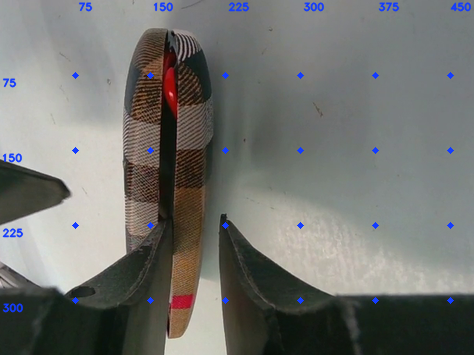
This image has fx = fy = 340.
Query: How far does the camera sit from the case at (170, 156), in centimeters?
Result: 12.7
